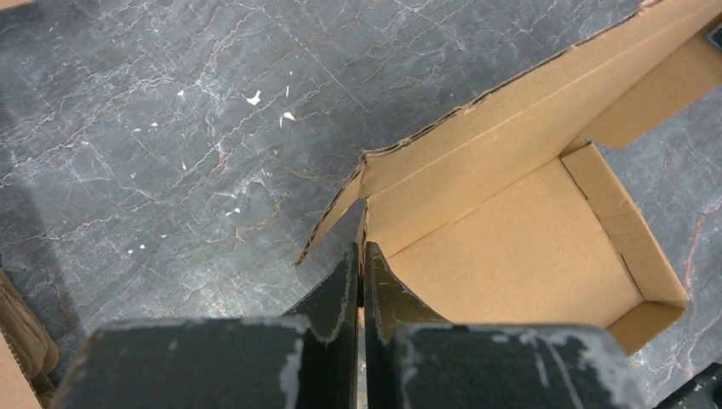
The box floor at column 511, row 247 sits 274 mm from the camera.
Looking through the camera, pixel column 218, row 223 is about 237 mm away.
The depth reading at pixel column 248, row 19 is 249 mm.
